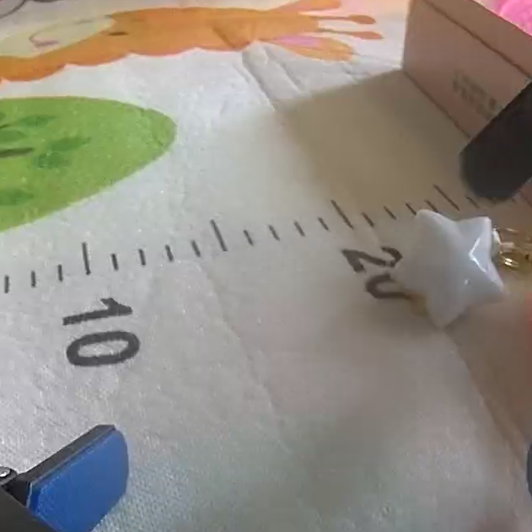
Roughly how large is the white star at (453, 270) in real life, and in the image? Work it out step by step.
Physical size ≈ 3.7 cm
Endpoints: (419, 212), (475, 307)
Size in the image = √((475 − 419)² + (307 − 212)²) = 110 px
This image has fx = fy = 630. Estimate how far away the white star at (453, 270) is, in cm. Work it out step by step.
Depth = focal length × physical size ÷ size in the image = 630 × 3.7 ÷ 110 = 21.2 cm
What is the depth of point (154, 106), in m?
0.322
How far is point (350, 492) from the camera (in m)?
0.154
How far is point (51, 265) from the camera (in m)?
0.215
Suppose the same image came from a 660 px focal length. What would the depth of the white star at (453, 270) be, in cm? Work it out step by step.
Depth = focal length × physical size ÷ size in the image = 660 × 3.7 ÷ 110 = 22.2 cm
